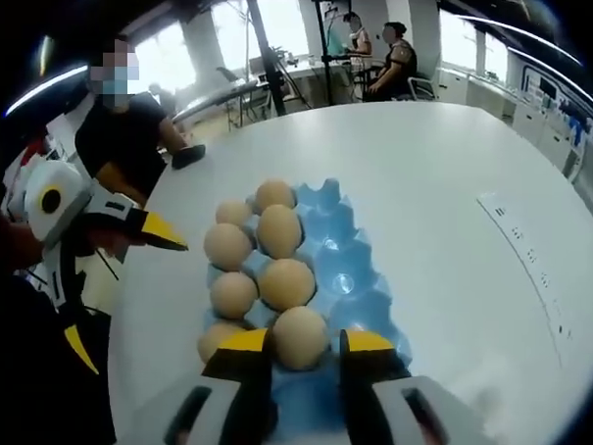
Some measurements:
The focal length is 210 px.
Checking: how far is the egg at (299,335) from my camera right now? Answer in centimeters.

10.8cm

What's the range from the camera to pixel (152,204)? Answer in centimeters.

36.8cm

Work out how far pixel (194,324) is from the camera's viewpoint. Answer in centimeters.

17.8cm

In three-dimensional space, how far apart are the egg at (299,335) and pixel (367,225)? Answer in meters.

0.152m

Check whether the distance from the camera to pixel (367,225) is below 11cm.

no

